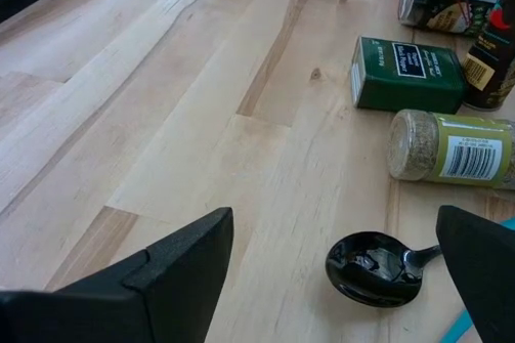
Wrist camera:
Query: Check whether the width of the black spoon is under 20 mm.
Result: no
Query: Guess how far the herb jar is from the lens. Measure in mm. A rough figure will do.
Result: 194 mm
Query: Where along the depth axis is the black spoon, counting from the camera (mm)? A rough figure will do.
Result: 160 mm
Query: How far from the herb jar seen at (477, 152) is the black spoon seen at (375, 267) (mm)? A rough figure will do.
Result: 95 mm
